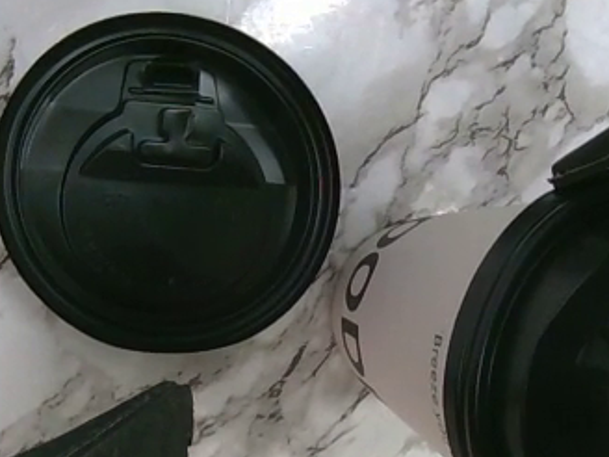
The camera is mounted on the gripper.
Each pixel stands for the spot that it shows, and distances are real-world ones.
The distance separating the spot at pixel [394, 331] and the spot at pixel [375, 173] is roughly 8.2 cm.
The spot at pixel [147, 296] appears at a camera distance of 21.6 cm.
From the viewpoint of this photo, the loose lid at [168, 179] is 21.9 cm away.
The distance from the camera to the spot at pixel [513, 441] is 13.2 cm.
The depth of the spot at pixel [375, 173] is 25.2 cm.
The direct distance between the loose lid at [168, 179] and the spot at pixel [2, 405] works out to 7.7 cm.
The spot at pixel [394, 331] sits 18.3 cm from the camera.
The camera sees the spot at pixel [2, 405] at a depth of 21.0 cm.
